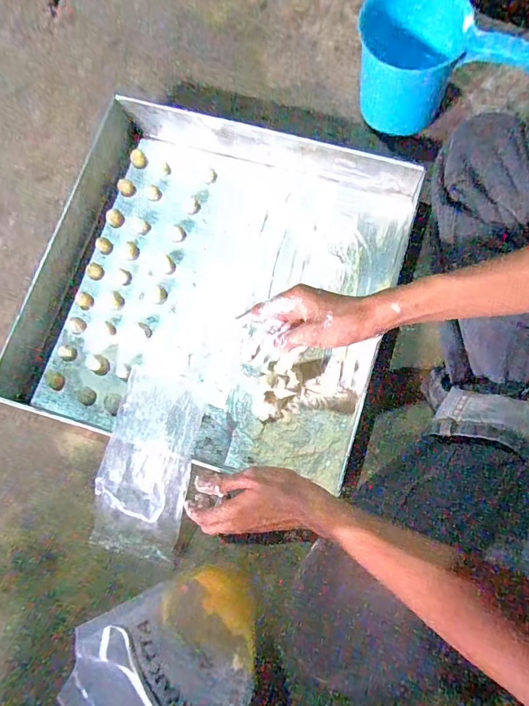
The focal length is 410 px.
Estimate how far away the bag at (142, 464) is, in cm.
48.7
